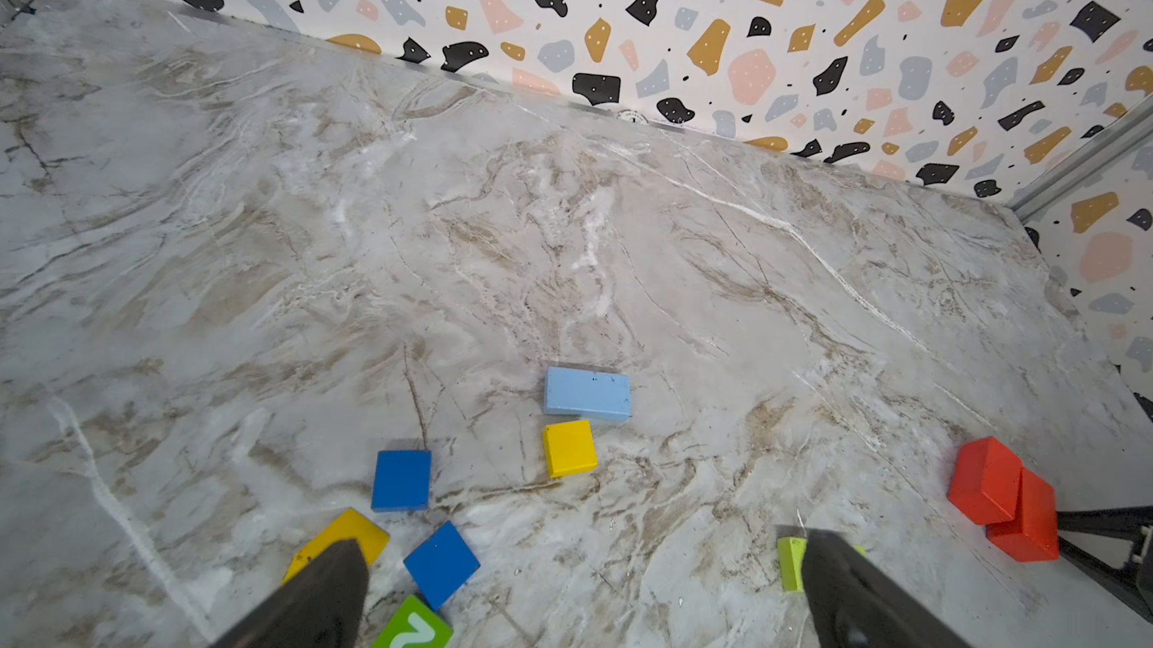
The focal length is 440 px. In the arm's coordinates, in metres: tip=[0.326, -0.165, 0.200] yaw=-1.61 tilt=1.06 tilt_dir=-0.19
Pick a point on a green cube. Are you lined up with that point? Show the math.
Green cube: pixel (412, 639)
Where the gripper would land if lowered vertically: (494, 604)
Offset right in the image ≈ -0.040 m
Offset up in the image ≈ -0.015 m
Image right, in the arm's axes = (cos(yaw), sin(yaw)) = (cos(-1.61), sin(-1.61)) = (-0.039, -0.999)
Image up, in the arm's axes = (-sin(yaw), cos(yaw)) = (0.999, -0.039)
Move = offset right · image right + offset up · image up = -0.040 · (-0.039, -0.999) + (-0.015) · (0.999, -0.039) = (-0.013, 0.041) m
Goal = tip + move = (0.326, -0.165) + (-0.013, 0.041) = (0.313, -0.124) m
Length of the move = √((-0.013)² + 0.041²) = 0.043 m
Lined up (within 0.02 m)? 0.043 ≥ 0.02, so no
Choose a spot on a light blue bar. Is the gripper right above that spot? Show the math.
Light blue bar: pixel (587, 393)
Where the gripper would land if lowered vertically: (494, 604)
Offset right in the image ≈ 0.050 m
Offset up in the image ≈ 0.118 m
Image right, in the arm's axes = (cos(yaw), sin(yaw)) = (cos(-1.61), sin(-1.61)) = (-0.039, -0.999)
Image up, in the arm's axes = (-sin(yaw), cos(yaw)) = (0.999, -0.039)
Move = offset right · image right + offset up · image up = 0.050 · (-0.039, -0.999) + 0.118 · (0.999, -0.039) = (0.116, -0.055) m
Goal = tip + move = (0.326, -0.165) + (0.116, -0.055) = (0.442, -0.220) m
Length of the move = √(0.116² + (-0.055)²) = 0.128 m
Lined up (within 0.02 m)? 0.128 ≥ 0.02, so no
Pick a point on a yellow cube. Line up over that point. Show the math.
Yellow cube: pixel (570, 448)
Where the gripper would land if lowered vertically: (494, 604)
Offset right in the image ≈ 0.039 m
Offset up in the image ≈ 0.081 m
Image right, in the arm's axes = (cos(yaw), sin(yaw)) = (cos(-1.61), sin(-1.61)) = (-0.039, -0.999)
Image up, in the arm's axes = (-sin(yaw), cos(yaw)) = (0.999, -0.039)
Move = offset right · image right + offset up · image up = 0.039 · (-0.039, -0.999) + 0.081 · (0.999, -0.039) = (0.079, -0.042) m
Goal = tip + move = (0.326, -0.165) + (0.079, -0.042) = (0.405, -0.207) m
Length of the move = √(0.079² + (-0.042)²) = 0.089 m
Already lined up (within 0.02 m)? 0.089 ≥ 0.02, so no
